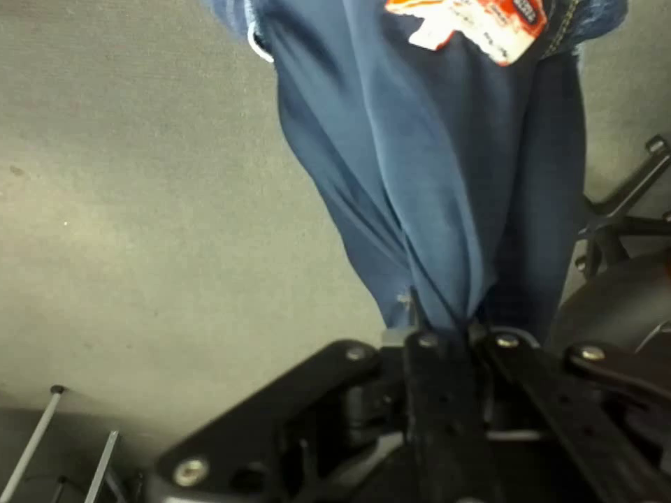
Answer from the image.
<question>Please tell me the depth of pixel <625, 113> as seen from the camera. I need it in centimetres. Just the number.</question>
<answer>157</answer>
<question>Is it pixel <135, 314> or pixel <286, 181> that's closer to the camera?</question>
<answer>pixel <286, 181></answer>
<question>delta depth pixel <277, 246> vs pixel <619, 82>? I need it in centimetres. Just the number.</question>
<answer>53</answer>
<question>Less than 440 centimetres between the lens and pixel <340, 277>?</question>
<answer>yes</answer>
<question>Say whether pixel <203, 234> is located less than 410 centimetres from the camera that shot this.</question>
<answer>yes</answer>
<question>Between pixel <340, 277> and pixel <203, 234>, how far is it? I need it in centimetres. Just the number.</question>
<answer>57</answer>
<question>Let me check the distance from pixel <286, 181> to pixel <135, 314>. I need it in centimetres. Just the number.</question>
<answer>110</answer>
